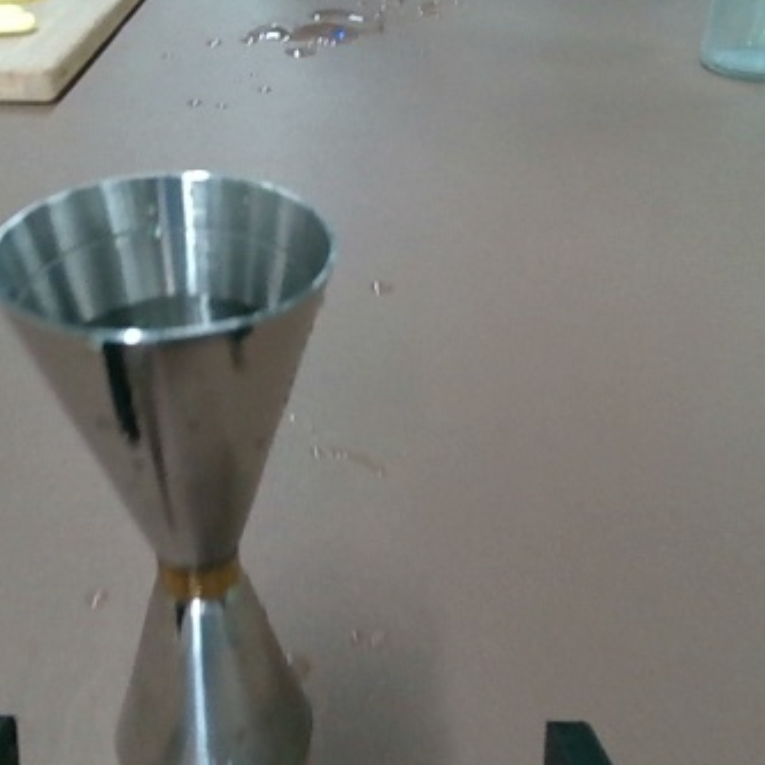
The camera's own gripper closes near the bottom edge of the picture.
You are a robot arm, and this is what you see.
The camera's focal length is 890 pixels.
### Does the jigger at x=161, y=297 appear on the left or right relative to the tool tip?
left

